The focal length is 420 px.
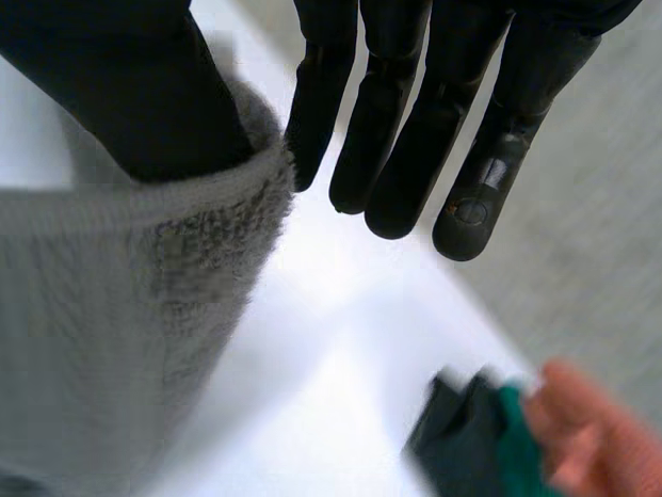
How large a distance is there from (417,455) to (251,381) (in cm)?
16.6

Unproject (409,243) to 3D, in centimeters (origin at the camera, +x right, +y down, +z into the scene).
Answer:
(13.1, -0.8, 69.7)

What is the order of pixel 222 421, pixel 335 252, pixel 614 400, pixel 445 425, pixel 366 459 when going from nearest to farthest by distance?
pixel 222 421, pixel 366 459, pixel 445 425, pixel 335 252, pixel 614 400

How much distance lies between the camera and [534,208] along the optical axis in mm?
665

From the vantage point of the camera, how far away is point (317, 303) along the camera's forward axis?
0.42 meters

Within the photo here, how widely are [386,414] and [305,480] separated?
0.12 meters

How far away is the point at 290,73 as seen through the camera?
0.82m

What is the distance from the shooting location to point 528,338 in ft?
2.34

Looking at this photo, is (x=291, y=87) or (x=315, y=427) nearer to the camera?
(x=315, y=427)

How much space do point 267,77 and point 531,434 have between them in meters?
0.64

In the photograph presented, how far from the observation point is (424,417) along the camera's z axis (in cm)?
42.1

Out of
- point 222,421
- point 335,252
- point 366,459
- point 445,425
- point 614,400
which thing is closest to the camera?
point 222,421

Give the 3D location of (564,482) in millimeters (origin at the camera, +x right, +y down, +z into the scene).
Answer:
(171, 171, 304)

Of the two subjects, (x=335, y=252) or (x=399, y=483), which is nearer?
(x=399, y=483)

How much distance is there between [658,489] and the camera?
0.857 ft

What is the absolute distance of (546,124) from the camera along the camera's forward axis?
2.076ft

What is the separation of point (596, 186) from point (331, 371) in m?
0.51

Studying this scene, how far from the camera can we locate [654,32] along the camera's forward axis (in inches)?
21.77

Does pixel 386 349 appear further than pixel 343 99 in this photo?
No

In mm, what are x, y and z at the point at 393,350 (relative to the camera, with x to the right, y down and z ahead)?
(70, 113, 467)

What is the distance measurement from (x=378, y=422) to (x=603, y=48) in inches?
23.15

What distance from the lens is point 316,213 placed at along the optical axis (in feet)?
1.75

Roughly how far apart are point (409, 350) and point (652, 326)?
0.41m
